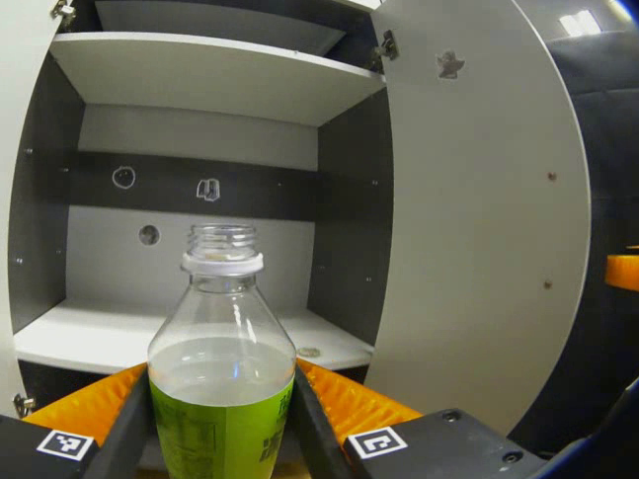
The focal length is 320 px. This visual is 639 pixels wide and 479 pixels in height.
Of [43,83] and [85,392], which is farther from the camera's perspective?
[43,83]

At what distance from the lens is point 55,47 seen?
232mm

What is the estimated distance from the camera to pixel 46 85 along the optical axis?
25.4cm

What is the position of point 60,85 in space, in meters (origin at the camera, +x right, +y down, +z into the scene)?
(-0.372, -0.270, 0.302)

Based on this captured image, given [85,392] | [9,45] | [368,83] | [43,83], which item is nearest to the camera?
[85,392]

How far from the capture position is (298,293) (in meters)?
0.66

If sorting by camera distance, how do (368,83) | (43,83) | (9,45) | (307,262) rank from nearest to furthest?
(9,45) < (43,83) < (368,83) < (307,262)

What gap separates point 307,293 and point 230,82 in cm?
49.2

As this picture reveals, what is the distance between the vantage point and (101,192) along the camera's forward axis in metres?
0.47

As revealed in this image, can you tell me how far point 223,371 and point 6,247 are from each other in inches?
12.18

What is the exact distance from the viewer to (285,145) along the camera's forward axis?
0.64m

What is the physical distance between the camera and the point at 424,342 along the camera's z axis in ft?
1.12

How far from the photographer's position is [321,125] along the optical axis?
0.66 meters

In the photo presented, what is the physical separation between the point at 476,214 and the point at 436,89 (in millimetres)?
178

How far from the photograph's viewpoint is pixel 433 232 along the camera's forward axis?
352mm

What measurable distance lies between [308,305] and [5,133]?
62.3 centimetres

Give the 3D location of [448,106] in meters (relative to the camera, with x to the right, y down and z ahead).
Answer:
(0.164, -0.165, 0.320)

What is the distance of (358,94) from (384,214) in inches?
9.45

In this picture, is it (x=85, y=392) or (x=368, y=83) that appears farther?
(x=368, y=83)

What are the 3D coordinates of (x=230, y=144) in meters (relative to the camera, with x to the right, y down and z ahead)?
(-0.170, -0.215, 0.582)

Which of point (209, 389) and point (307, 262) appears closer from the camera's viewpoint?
point (209, 389)

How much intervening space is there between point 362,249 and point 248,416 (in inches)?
16.45

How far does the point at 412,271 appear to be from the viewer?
0.38m
